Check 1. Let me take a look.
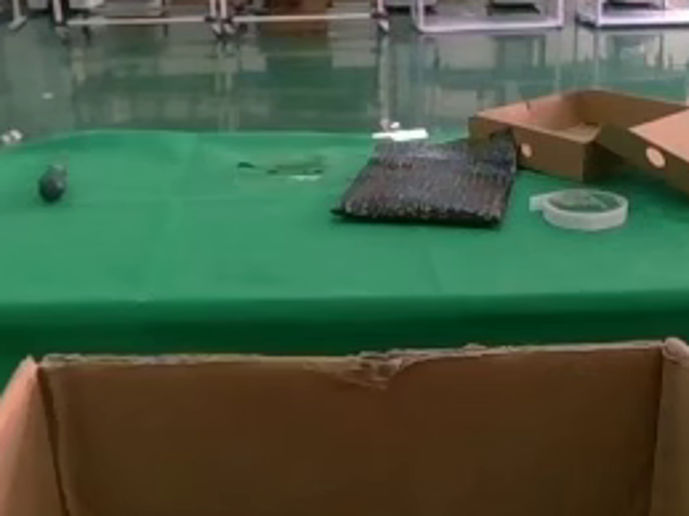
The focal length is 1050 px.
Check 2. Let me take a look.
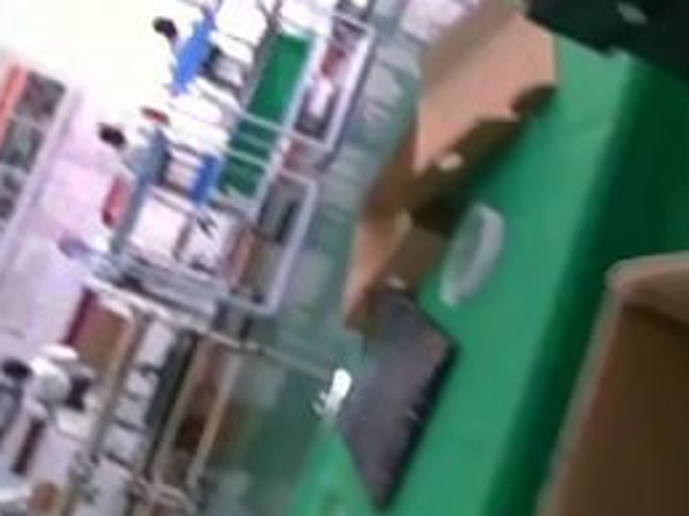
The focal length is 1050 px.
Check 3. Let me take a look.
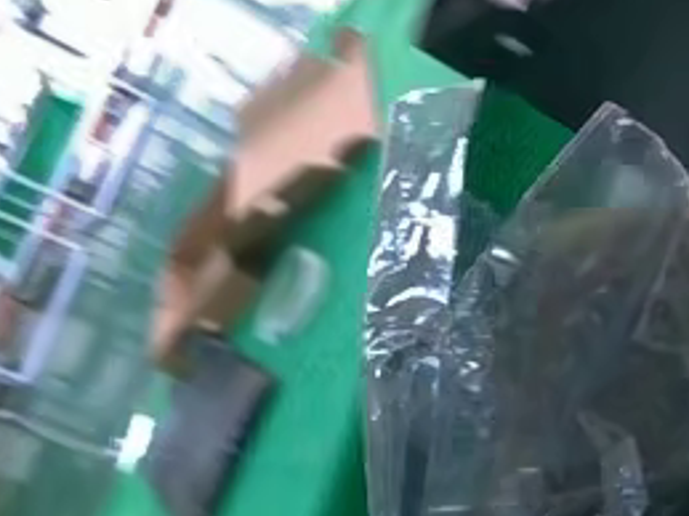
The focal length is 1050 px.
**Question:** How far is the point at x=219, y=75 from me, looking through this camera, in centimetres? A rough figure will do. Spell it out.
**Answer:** Six hundred one centimetres.

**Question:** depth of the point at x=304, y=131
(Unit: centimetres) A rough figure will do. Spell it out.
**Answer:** One hundred sixteen centimetres.

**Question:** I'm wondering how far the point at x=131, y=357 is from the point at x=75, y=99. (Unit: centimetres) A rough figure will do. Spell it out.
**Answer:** Two hundred eighty centimetres.

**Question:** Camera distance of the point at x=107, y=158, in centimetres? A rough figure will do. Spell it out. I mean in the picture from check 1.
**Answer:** One hundred thirty-three centimetres.

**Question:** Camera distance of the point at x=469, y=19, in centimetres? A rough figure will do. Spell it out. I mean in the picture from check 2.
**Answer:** One hundred twenty-three centimetres.

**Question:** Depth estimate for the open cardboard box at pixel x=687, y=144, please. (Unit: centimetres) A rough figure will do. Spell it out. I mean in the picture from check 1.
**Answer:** One hundred fifteen centimetres.

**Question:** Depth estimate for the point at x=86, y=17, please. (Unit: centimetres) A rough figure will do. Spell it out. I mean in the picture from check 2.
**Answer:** Seven hundred sixty-eight centimetres.

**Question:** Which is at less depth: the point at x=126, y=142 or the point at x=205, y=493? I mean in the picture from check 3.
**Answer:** The point at x=205, y=493.

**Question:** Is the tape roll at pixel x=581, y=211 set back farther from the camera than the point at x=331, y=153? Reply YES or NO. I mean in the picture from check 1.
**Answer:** NO.

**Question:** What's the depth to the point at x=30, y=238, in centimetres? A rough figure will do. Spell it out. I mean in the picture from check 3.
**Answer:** Six hundred seventy-seven centimetres.

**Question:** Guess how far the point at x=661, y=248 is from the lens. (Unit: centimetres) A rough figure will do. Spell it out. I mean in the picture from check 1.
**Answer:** Ninety-nine centimetres.

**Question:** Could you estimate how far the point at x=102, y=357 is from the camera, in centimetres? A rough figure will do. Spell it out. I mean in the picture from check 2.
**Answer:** Six hundred ninety-nine centimetres.

